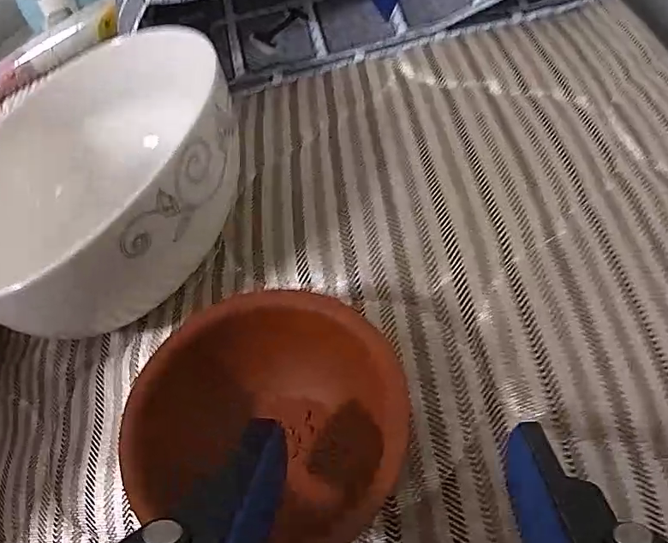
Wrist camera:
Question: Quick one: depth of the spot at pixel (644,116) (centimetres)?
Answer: Roughly 17.2 centimetres.

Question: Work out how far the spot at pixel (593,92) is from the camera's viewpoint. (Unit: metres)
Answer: Roughly 0.185 metres.

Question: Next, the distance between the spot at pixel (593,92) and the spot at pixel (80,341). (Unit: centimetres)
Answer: Roughly 22.2 centimetres.

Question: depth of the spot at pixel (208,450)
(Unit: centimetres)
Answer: Roughly 13.1 centimetres.

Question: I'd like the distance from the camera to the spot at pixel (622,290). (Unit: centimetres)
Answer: Roughly 13.7 centimetres.

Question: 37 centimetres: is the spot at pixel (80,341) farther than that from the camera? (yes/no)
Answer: No.

